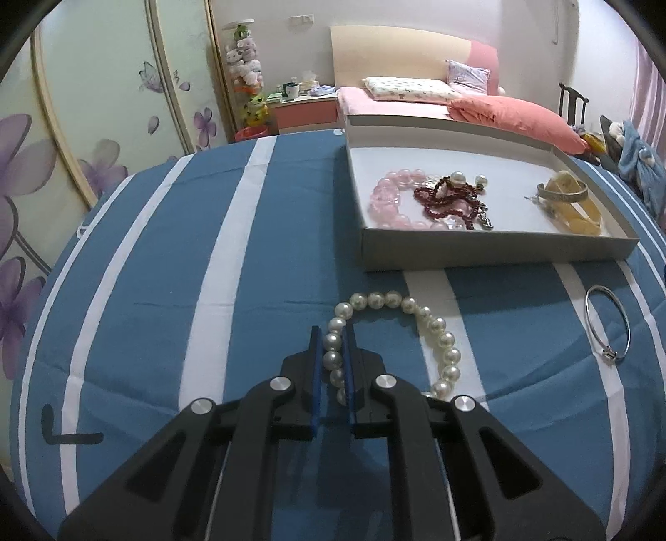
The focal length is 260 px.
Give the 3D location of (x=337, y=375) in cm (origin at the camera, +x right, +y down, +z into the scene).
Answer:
(0.2, 4.8, 11.2)

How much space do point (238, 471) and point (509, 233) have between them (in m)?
0.162

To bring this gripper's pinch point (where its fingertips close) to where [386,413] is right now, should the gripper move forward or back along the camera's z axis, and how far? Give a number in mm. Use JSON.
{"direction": "back", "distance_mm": 65}

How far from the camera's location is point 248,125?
167.1 cm

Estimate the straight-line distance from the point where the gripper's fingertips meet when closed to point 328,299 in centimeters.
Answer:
2.4

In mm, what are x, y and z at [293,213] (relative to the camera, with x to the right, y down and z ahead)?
(-31, -46, 196)

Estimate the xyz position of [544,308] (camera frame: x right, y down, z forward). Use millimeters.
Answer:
(141, 24, 125)

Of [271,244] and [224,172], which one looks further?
[224,172]

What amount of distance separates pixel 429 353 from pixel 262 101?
6.671 ft

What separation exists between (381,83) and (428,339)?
73.05 inches

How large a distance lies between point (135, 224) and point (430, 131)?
0.357 m

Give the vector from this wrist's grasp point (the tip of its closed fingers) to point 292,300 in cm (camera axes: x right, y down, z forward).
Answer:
(-2.3, -1.8, 1.5)

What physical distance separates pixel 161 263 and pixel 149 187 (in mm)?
182

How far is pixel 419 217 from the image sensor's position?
18.0 centimetres

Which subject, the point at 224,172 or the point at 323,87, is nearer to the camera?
the point at 224,172

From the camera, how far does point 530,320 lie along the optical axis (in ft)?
0.401

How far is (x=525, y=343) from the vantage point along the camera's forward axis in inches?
4.48

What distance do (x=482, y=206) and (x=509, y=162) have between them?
153 millimetres

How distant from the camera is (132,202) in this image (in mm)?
252

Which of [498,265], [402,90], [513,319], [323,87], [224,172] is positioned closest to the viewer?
[513,319]

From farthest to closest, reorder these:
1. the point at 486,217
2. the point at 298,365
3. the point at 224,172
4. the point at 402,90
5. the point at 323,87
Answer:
1. the point at 323,87
2. the point at 402,90
3. the point at 224,172
4. the point at 486,217
5. the point at 298,365

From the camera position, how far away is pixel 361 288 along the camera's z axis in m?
0.148

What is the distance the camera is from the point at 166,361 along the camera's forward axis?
0.122m

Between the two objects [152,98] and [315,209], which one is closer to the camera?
[315,209]

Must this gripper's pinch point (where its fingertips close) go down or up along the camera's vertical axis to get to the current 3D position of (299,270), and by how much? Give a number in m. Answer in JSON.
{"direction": "up", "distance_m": 0.036}

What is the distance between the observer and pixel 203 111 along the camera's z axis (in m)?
1.262

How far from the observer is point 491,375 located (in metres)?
0.107
